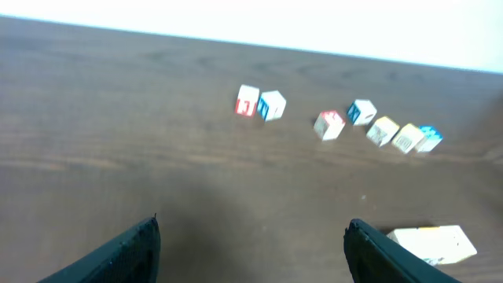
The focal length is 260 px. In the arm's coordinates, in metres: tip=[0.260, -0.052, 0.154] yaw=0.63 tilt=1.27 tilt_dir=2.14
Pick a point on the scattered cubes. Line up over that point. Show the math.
Scattered cubes: pixel (330, 124)
Spot straight below the gripper: below the picture
Gap right in the picture ≈ 0.140 m
Gap up in the picture ≈ 0.243 m
Picture right, in the arm's axes = (cos(yaw), sin(yaw)) = (cos(0.63), sin(0.63)) = (0.808, 0.589)
Picture up, in the arm's axes = (-sin(yaw), cos(yaw)) = (-0.589, 0.808)
Move = gap right · picture right + gap up · picture up = 0.140 · (0.808, 0.589) + 0.243 · (-0.589, 0.808) = (-0.030, 0.279) m
Goal = tip + move = (0.260, -0.052) + (-0.030, 0.279) = (0.230, 0.227) m
Distance to move = √((-0.030)² + 0.279²) = 0.281 m
Lined up already (within 0.02 m)? 0.281 ≥ 0.02, so no
